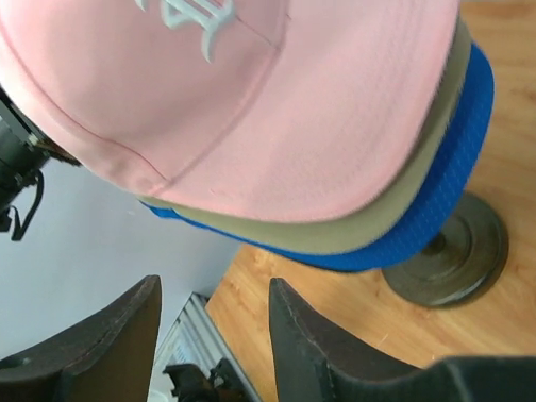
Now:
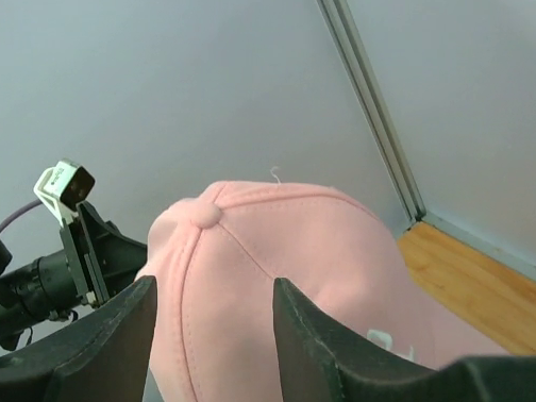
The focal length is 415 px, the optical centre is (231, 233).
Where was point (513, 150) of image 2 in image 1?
out of view
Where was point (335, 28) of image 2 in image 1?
out of view
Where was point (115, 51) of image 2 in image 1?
out of view
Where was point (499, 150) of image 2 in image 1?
out of view
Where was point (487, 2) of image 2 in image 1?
out of view
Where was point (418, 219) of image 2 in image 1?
hidden
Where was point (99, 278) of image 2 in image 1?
[24, 122]
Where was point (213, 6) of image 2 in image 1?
out of view
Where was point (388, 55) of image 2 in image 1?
out of view
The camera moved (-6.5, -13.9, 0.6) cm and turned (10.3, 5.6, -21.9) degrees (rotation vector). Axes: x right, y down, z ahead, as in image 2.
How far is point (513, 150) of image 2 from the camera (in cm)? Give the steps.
In image 1: out of view, so can't triangulate
Depth by eye ≈ 54.8 cm
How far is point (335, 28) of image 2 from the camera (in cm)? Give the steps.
In image 1: out of view, so can't triangulate
Depth by eye ≈ 68.2 cm
